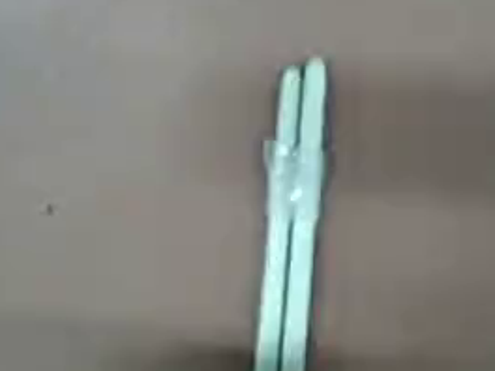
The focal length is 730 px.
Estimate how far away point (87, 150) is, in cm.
18.8
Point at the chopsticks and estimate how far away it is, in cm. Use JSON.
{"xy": [289, 319], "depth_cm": 19.3}
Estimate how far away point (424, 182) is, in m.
0.19
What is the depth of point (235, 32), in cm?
18.3
